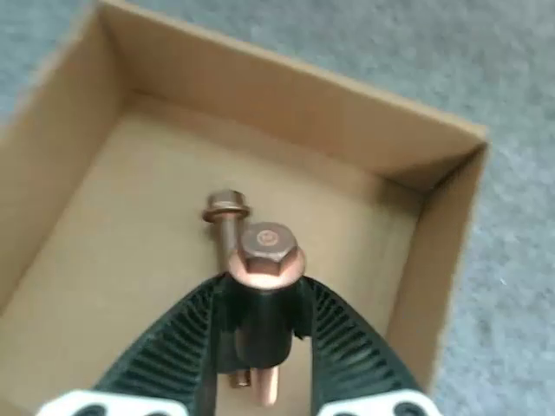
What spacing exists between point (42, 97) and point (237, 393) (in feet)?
0.432

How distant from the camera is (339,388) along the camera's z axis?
0.080 metres

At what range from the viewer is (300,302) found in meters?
0.116

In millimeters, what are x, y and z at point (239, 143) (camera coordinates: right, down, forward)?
(-23, -32, 191)

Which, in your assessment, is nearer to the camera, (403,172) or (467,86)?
(403,172)

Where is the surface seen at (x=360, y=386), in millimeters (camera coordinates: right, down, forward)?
(15, 36, 80)

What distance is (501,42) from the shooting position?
224mm

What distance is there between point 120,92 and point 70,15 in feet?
0.242

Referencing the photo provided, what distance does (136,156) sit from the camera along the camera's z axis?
0.186 metres

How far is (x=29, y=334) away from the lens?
0.158 metres

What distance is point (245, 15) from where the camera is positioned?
220 millimetres

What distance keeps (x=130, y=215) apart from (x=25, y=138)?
0.173 ft

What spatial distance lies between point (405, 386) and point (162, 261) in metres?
0.121

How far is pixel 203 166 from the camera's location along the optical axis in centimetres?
18.7

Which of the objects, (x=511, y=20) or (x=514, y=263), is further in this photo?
(x=511, y=20)

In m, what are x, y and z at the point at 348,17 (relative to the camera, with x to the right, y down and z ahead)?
(0.035, -0.108, 0.223)

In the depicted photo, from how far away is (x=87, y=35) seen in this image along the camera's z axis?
0.487 ft

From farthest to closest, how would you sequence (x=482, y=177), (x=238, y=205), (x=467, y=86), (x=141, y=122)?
(x=467, y=86), (x=141, y=122), (x=238, y=205), (x=482, y=177)

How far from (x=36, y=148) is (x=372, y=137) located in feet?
0.423

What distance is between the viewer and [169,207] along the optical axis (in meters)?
0.179

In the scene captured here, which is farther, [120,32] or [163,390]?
[120,32]

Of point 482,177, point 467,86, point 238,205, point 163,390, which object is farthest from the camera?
point 467,86

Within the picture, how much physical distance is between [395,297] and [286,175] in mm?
75
